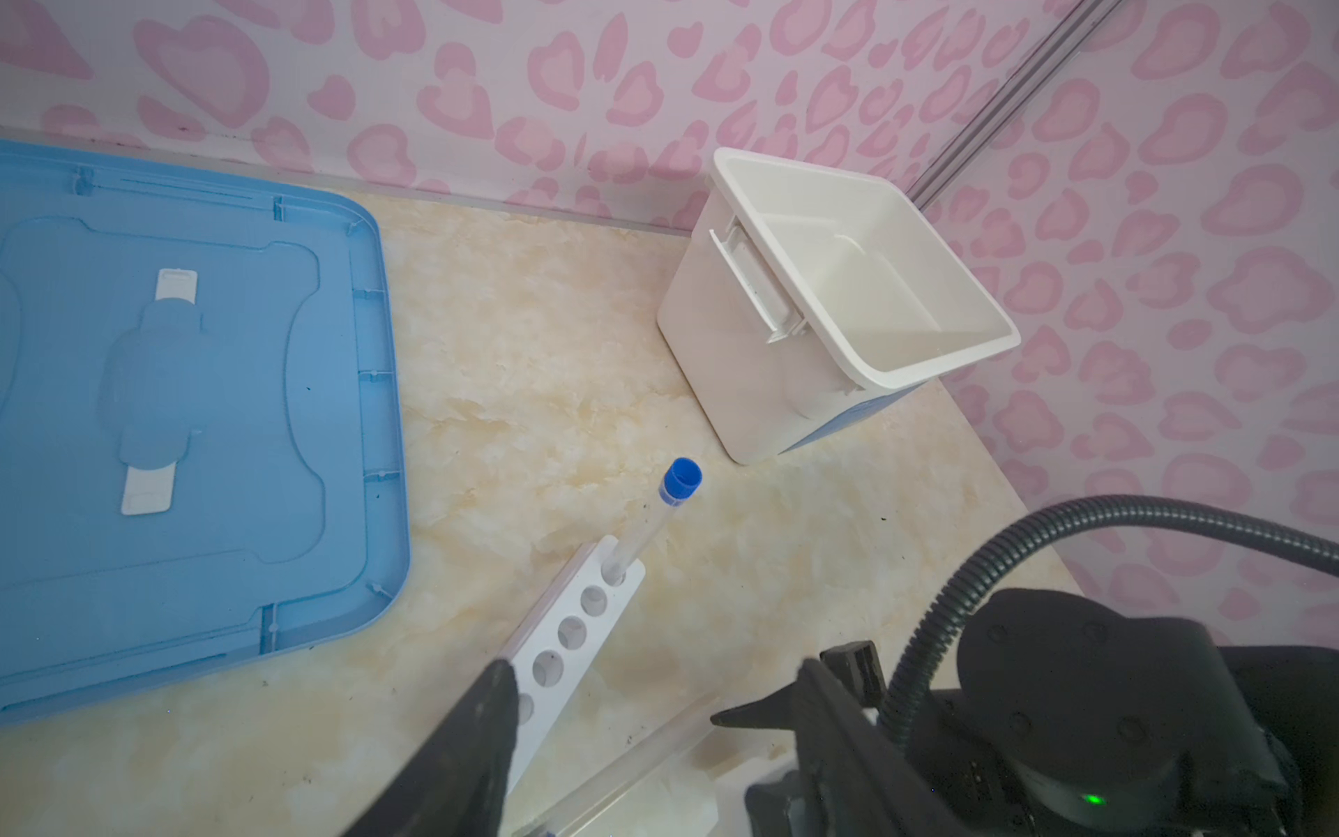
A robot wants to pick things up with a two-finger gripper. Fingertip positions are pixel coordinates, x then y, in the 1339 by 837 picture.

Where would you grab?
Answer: [[621, 477], [661, 681]]

